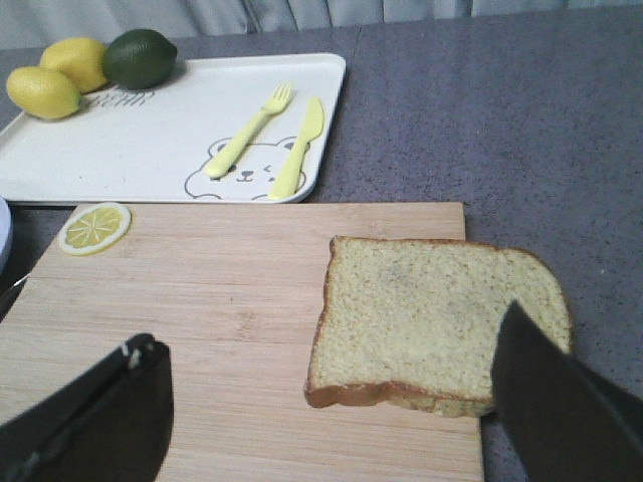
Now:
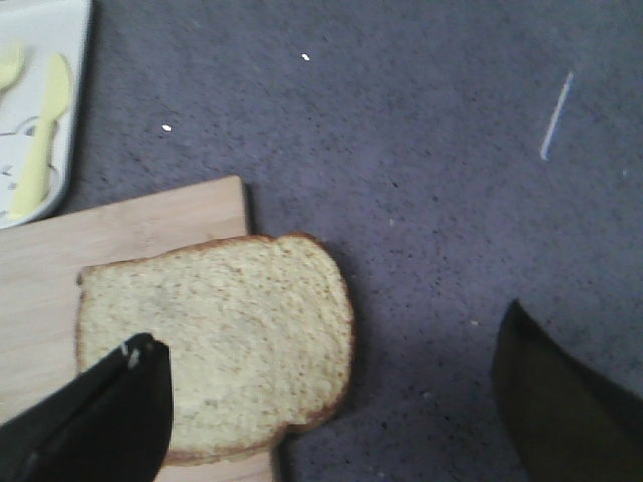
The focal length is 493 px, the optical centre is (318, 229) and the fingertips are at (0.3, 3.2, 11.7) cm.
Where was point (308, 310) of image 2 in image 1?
[529, 309]
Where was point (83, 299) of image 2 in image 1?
[334, 257]
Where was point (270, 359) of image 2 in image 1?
[492, 338]
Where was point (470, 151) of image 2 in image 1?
out of view
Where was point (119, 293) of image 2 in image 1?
[362, 259]
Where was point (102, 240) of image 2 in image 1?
[343, 226]
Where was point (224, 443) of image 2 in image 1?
[447, 389]
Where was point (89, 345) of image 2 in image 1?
[336, 290]
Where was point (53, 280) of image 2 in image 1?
[302, 245]
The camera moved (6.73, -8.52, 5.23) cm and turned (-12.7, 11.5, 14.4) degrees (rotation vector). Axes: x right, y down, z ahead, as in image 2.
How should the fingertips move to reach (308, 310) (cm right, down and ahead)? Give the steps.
Match in image 1: (529, 309)
Lens distortion: small
Without the rotation = (529, 309) rotated by (12.7, -11.5, -14.4) degrees = (419, 159)
Parallax in y = 159 - 310 = -151 px
Pixels from centre = 159 - 229 = -70 px
Depth = (focal length · move down - pixels from centre · move ahead) / parallax = (493 · (-8.52) - (-70) · 5.23) / (-151) = (-4200.36 - (-366.1)) / (-151) = -3834.26 / (-151) = 25.4 cm
Right of the camera = (x - centre x) · depth / focal length = (308 - 318) · 25.4 / 493 = -0.5 cm
Down from the camera = (y - centre y) · depth / focal length = (310 - 229) · 25.4 / 493 = 4.2 cm
Offset = (right, down, depth) - fingertips = (-0.5, 4.2, 25.4) - (0.3, 3.2, 11.7) = (-0.8, 1.0, 13.7) cm
Would the fingertips close on that exact spot? no
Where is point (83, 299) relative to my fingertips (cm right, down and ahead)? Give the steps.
Match in image 1: (334, 257)
Lens distortion: small
Without the rotation = (334, 257) rotated by (12.7, -11.5, -14.4) degrees = (227, 155)
Parallax in x = 227 - 83 = 144 px
Pixels from centre = 227 - 318 = -91 px
Depth = (focal length · move right - pixels from centre · move ahead) / parallax = (493 · 6.73 - (-91) · 5.23) / 144 = (3317.89 - (-475.93)) / 144 = 3793.82 / 144 = 26.3 cm
Right of the camera ≈ -12.4 cm
Down from the camera ≈ 3.7 cm
Offset = (right, down, depth) - fingertips = (-12.4, 3.7, 26.3) - (0.3, 3.2, 11.7) = (-12.7, 0.5, 14.6) cm
Would the fingertips close on that exact spot? no
